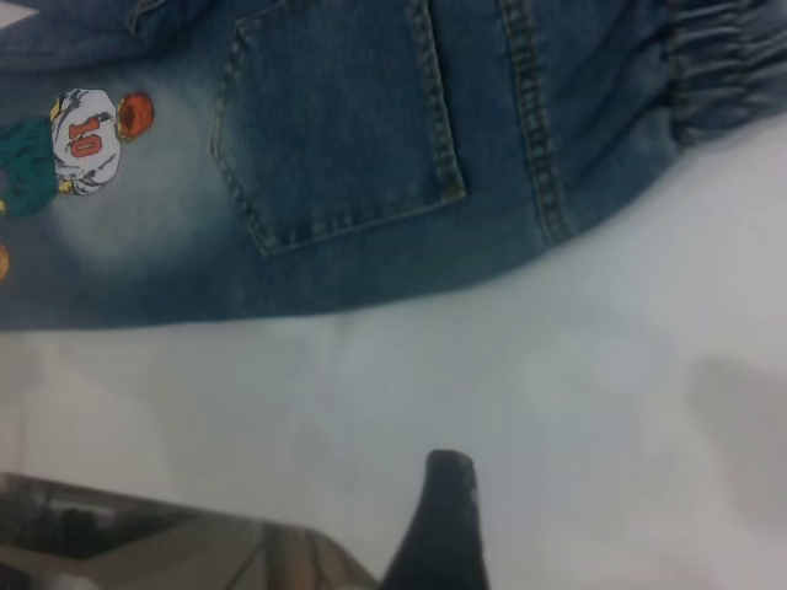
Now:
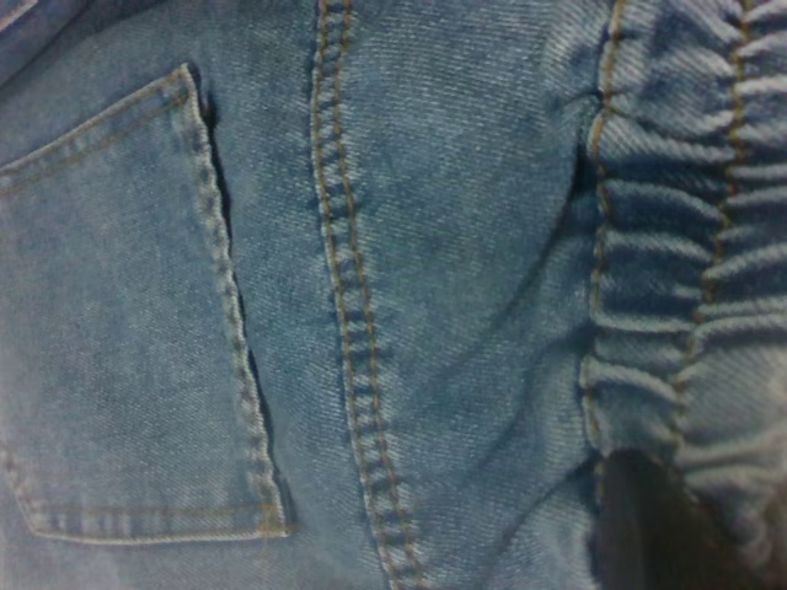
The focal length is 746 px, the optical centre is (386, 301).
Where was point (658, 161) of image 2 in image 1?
out of view
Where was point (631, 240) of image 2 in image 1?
out of view
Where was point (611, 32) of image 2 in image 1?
out of view
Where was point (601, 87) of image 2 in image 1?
out of view
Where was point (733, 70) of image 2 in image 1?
out of view
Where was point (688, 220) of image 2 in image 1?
out of view
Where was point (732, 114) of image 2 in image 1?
out of view
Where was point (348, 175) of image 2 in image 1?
out of view
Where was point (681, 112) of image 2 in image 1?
out of view
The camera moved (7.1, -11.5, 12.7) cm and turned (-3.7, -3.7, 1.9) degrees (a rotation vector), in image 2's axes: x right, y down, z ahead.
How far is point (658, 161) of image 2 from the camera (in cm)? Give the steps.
Match in image 1: out of view, so can't triangulate
Estimated depth ≈ 11.5 cm
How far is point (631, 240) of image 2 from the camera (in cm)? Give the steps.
Match in image 1: out of view, so can't triangulate
Estimated depth ≈ 12.0 cm
